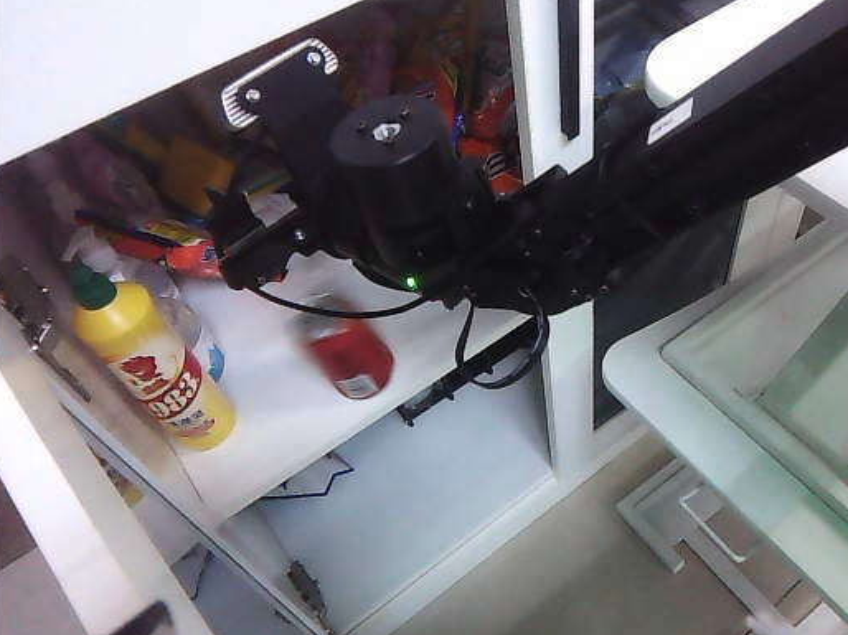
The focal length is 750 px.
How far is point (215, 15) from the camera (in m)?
0.397
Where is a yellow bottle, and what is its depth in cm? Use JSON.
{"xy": [119, 322], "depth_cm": 58.2}
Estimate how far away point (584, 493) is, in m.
1.220
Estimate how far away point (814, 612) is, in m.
1.067
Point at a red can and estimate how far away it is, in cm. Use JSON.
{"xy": [347, 350], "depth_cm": 69.4}
